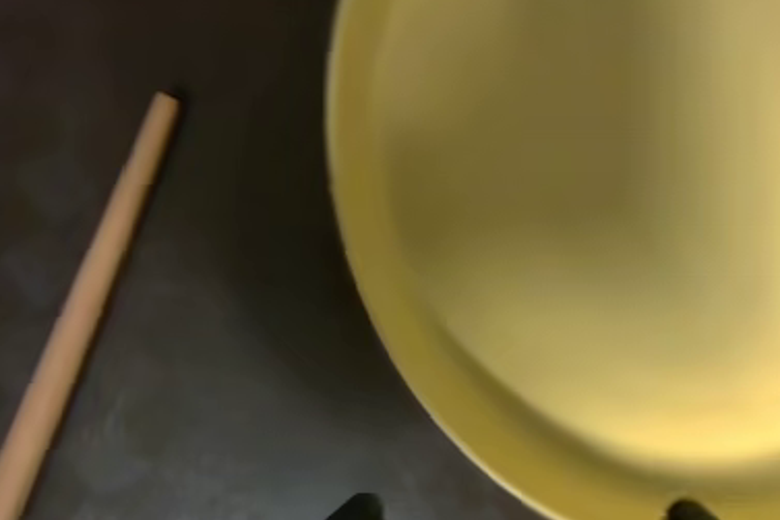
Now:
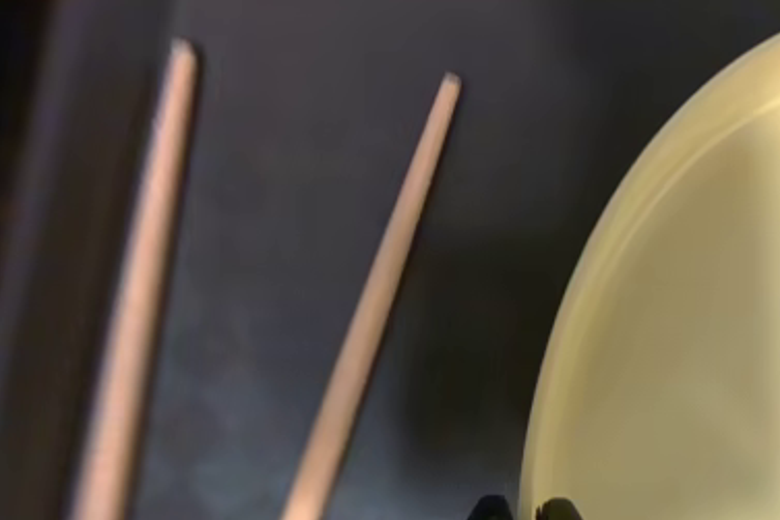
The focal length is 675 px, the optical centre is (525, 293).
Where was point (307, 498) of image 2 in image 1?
out of view
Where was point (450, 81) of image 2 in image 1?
[167, 97]
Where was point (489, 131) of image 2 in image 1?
[213, 156]
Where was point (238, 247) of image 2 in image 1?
out of view
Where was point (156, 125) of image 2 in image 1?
out of view
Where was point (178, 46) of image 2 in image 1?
out of view
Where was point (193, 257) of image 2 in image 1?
out of view
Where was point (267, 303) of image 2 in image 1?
out of view
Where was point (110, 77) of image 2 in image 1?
out of view
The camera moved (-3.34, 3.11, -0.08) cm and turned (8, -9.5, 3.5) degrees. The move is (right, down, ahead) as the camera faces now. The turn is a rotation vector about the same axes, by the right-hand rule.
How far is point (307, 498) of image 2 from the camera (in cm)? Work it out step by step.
Same point in image 1: out of view, so can't triangulate
Depth ≈ 13.8 cm
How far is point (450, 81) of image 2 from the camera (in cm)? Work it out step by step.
Same point in image 1: (167, 97)
Lens distortion: small
Without the rotation = (167, 97) rotated by (-8, 9.5, -3.5) degrees = (300, 222)
Shift in x = 300 - 450 = -150 px
Pixels from centre = 300 - 525 = -225 px
Depth = (focal length × move right - pixels from centre × move ahead) / shift = (675 × (-3.34) - (-225) × (-0.08)) / (-150) = (-2254.5 - 18) / (-150) = -2272.5 / (-150) = 15.2 cm
